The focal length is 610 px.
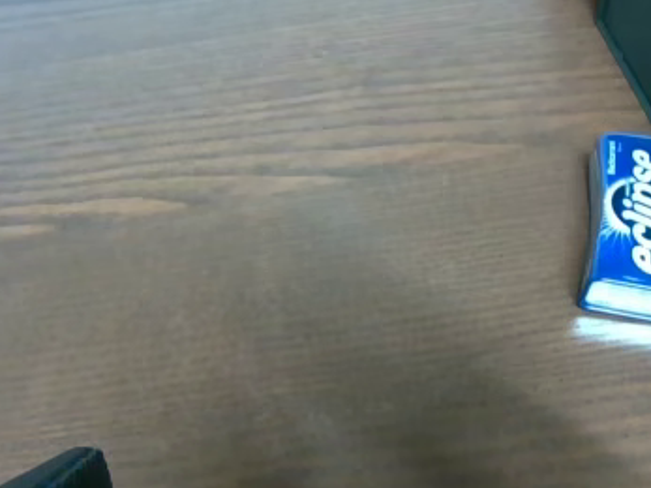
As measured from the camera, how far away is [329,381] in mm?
218

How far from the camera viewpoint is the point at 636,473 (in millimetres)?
180

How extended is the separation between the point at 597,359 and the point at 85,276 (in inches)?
8.23

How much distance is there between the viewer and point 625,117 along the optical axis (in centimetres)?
28.5

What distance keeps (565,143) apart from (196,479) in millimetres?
214

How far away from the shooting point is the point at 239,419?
0.21 metres

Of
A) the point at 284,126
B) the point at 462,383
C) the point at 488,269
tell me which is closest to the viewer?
the point at 462,383

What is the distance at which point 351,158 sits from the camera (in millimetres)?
293

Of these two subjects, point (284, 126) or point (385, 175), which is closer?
point (385, 175)

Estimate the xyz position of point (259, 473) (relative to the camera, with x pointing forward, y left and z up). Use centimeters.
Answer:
(20.1, 2.1, -7.6)

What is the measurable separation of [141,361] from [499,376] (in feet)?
0.44

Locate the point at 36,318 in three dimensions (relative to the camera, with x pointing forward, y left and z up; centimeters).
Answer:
(25.8, 11.6, -3.0)

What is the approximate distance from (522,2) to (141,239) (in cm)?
26.0

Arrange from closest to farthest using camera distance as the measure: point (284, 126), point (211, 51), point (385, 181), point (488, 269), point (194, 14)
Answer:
point (488, 269), point (385, 181), point (284, 126), point (211, 51), point (194, 14)

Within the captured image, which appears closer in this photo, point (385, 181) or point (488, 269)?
point (488, 269)

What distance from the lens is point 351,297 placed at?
9.49 inches

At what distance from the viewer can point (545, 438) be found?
7.56 inches

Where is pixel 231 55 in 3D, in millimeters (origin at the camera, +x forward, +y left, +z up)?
(365, 53, 109)

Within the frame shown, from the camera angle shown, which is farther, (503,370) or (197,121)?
(197,121)

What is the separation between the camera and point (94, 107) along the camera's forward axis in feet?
1.15

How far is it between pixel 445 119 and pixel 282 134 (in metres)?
0.08

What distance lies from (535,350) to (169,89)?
246 millimetres

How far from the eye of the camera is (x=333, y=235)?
26.3 cm
